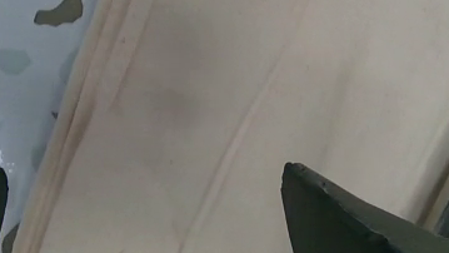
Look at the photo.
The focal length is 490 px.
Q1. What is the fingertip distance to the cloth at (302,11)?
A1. approximately 9.6 centimetres

